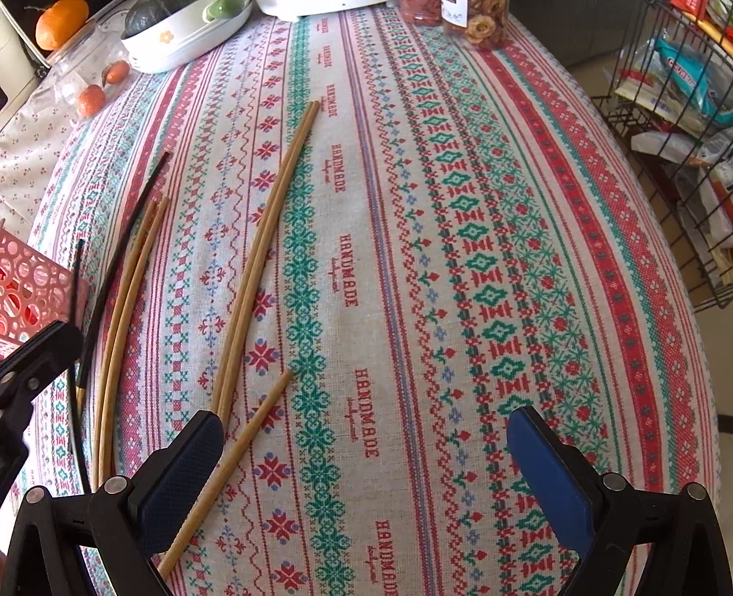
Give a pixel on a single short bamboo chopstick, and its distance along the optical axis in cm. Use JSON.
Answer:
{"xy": [230, 461], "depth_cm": 14.8}

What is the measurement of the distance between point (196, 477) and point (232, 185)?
18.5cm

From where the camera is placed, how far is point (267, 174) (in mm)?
204

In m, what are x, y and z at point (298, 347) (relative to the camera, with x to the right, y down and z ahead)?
(-0.034, 0.020, 0.165)

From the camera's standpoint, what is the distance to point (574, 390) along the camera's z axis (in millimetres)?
134

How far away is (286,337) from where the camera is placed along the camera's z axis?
168 millimetres

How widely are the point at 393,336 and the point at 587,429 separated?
105 millimetres

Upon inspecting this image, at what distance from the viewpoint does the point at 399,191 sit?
18.4 centimetres

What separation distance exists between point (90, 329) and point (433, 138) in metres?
0.274

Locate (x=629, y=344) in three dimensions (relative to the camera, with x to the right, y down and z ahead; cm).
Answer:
(13.3, 1.9, 13.3)

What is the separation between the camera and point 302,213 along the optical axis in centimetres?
18.9

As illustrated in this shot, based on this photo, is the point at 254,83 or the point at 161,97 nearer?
the point at 254,83

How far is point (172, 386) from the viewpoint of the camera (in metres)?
0.168

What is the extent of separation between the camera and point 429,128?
197 millimetres

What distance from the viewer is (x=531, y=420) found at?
92 mm

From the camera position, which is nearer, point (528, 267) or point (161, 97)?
point (528, 267)

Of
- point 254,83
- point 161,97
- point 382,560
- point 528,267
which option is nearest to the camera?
point 382,560

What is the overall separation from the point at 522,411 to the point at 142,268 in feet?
0.773
